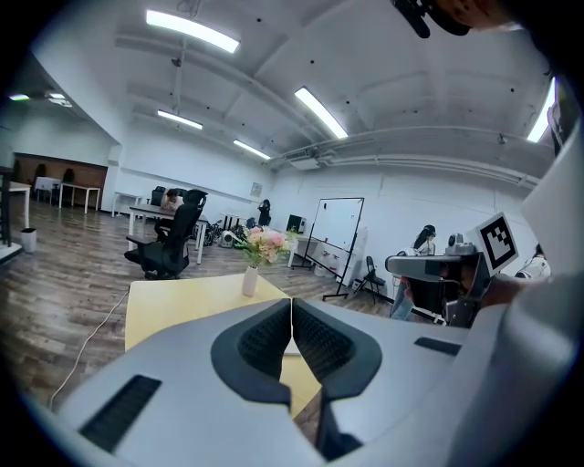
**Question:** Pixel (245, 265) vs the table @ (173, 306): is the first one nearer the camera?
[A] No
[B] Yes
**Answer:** [A]

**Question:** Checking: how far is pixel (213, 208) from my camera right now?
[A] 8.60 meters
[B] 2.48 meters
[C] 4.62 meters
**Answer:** [C]

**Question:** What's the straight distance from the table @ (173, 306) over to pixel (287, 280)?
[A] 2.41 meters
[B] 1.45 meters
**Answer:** [A]

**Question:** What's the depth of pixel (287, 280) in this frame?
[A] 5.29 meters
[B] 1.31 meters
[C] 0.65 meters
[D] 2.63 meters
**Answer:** [D]

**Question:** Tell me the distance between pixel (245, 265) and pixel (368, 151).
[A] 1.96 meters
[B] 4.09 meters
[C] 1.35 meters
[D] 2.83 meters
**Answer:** [B]

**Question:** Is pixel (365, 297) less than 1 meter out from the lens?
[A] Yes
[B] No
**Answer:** [B]

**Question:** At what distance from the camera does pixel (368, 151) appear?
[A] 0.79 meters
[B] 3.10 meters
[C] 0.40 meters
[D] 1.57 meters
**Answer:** [B]

